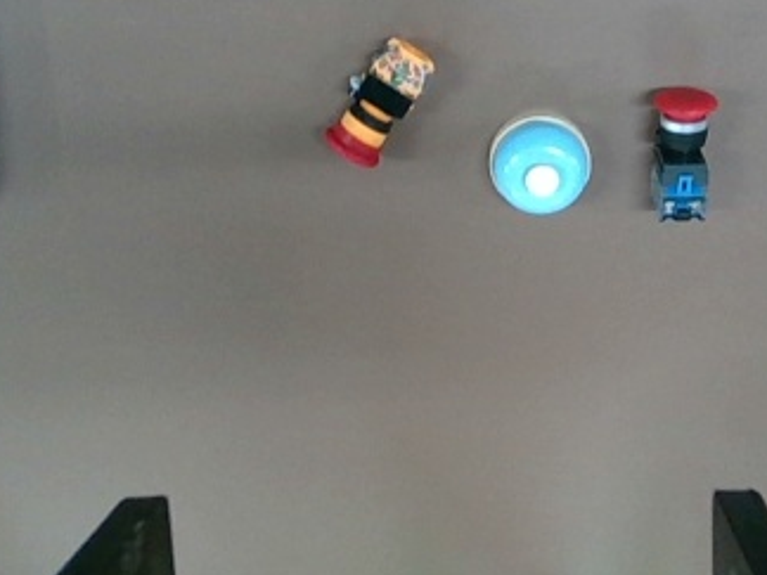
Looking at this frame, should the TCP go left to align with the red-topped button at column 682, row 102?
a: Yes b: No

b

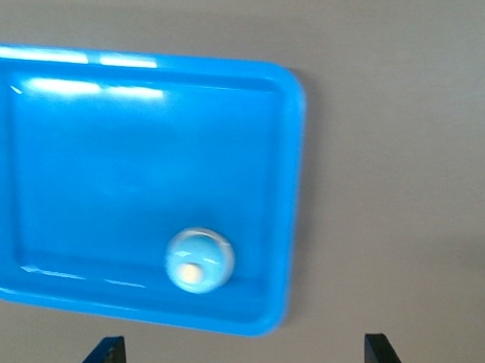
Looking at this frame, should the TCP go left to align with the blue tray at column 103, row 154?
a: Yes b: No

a

